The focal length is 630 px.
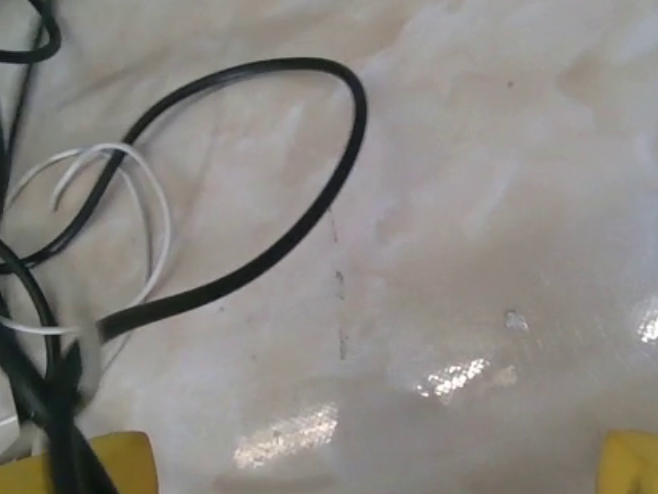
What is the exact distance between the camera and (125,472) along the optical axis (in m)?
0.087

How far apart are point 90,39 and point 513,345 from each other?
148mm

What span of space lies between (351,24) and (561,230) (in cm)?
7.4

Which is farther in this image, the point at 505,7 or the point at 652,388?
the point at 505,7

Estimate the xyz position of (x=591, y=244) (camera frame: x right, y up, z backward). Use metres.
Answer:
(0.058, 0.001, -0.134)

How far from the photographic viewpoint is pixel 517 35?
0.476 ft

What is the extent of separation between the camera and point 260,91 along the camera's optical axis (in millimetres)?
166

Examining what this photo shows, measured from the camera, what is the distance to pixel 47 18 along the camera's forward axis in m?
0.193

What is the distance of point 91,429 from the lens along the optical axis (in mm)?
169

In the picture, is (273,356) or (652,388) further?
(273,356)

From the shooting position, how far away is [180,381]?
162 mm

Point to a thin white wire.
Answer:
[166, 215]

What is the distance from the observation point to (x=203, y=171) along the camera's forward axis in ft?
0.553

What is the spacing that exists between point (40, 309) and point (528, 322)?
12.9cm

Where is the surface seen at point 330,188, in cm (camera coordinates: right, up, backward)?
(0.1, 1.4, -15.5)

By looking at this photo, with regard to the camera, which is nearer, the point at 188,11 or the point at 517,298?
the point at 517,298

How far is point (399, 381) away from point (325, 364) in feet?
0.060

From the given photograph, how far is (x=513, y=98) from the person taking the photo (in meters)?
0.143
